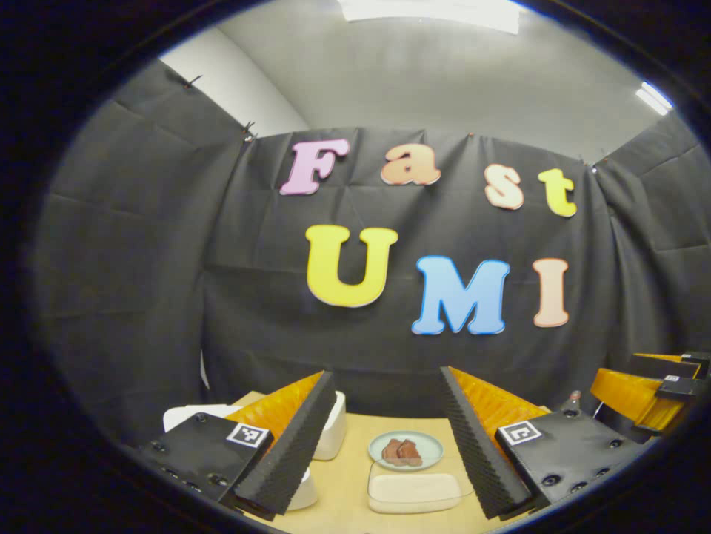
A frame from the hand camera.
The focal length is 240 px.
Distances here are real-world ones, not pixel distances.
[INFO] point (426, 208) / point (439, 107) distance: 192.8 centimeters.
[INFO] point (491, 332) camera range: 74.3 centimeters.
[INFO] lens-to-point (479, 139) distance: 84.4 centimeters.
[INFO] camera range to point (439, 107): 179.1 centimeters.
